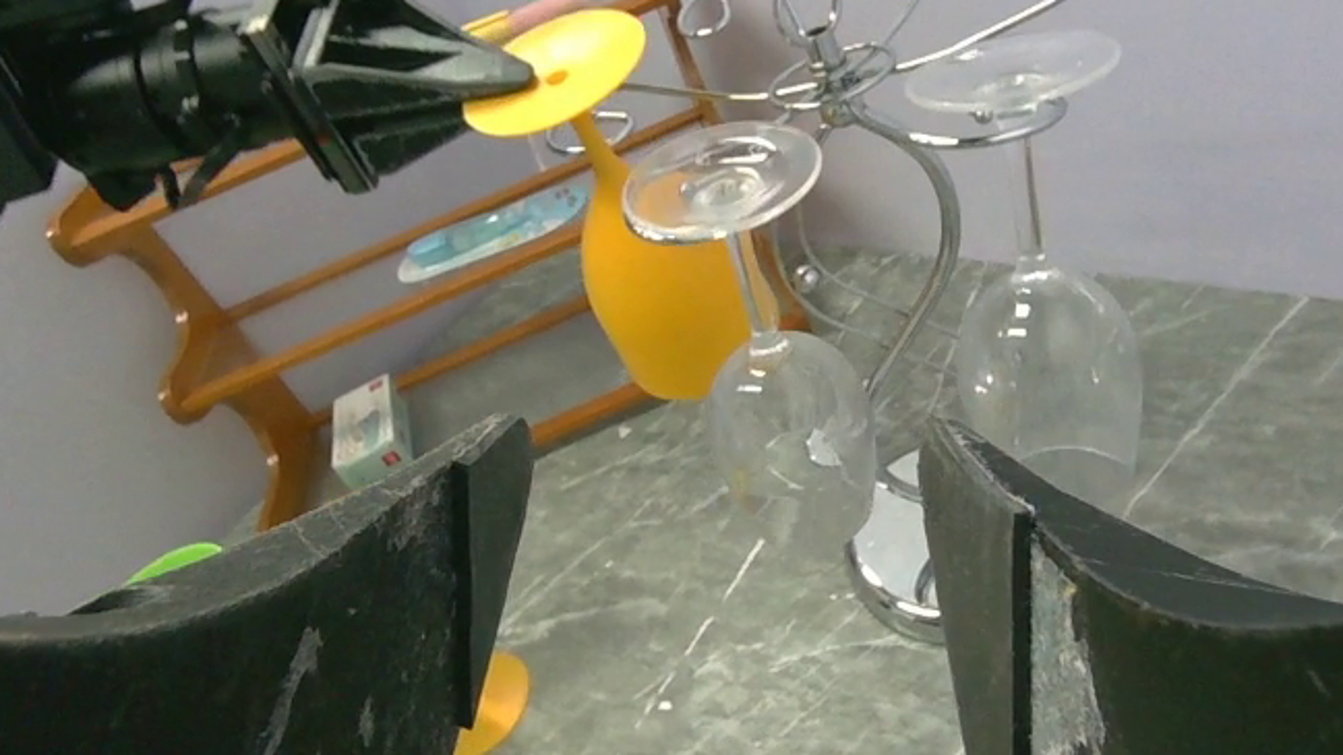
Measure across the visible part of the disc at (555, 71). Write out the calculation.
True span ≈ 7.5 cm
Edges: (466, 116), (644, 27)
Span in the image = √((644 − 466)² + (116 − 27)²) = 199 px
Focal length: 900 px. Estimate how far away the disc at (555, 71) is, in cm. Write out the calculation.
Depth = focal length × true span / span in the image = 900 × 7.5 / 199 = 33.9 cm
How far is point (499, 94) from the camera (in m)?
0.343
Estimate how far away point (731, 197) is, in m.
0.301
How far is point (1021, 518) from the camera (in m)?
0.094
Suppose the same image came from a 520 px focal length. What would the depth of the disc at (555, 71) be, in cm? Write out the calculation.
Depth = focal length × true span / span in the image = 520 × 7.5 / 199 = 19.6 cm
